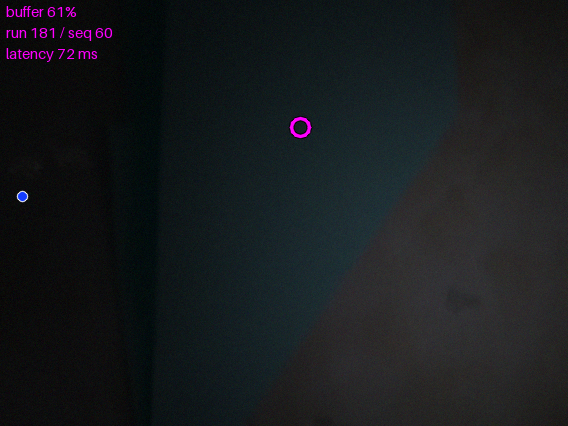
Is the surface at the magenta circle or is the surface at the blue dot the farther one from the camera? the surface at the magenta circle
